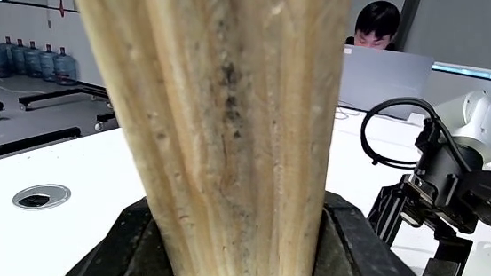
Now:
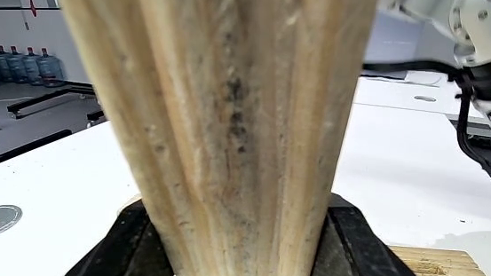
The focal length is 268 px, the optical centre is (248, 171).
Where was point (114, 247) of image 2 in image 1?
on the gripper
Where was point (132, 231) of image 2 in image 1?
on the gripper
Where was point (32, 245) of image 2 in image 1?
[83, 220]
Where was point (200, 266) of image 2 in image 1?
on the gripper
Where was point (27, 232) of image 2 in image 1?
[77, 209]
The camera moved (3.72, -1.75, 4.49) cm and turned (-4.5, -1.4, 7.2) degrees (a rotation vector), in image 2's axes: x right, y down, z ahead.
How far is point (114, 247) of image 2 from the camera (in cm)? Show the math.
Match in image 1: it moves with the camera, so can't triangulate
Depth ≈ 6.1 cm
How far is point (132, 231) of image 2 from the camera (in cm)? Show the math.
Match in image 1: it moves with the camera, so can't triangulate
Depth ≈ 6.4 cm
